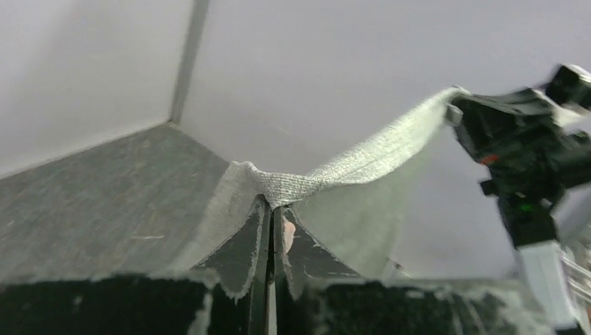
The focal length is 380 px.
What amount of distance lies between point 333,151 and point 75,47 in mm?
648

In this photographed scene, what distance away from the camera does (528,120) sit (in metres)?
0.442

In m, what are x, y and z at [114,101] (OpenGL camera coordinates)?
(-0.473, 0.172, -0.965)

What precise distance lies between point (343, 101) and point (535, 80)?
15.61 inches

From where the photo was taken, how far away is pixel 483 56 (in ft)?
2.526

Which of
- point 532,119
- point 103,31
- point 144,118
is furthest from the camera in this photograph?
point 144,118

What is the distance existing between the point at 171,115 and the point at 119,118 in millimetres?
210

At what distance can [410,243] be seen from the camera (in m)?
0.987

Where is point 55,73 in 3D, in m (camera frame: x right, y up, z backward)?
(-0.516, 0.201, -0.778)

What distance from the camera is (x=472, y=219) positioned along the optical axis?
2.922ft

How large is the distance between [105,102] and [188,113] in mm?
291

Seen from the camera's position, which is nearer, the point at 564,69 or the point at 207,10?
the point at 564,69

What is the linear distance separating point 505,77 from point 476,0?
0.160 meters

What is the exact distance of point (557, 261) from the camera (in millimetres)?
527

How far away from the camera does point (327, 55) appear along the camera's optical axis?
91.6 cm

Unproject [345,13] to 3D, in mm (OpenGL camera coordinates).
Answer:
(113, 351, -861)

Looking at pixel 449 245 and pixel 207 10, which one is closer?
pixel 449 245

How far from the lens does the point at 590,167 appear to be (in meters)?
0.483

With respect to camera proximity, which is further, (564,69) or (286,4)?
(286,4)

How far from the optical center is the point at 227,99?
1099 millimetres

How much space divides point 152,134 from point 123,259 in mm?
462

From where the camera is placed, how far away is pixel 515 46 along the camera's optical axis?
2.429 ft

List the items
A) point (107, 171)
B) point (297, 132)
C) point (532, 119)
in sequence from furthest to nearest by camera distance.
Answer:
point (297, 132)
point (107, 171)
point (532, 119)
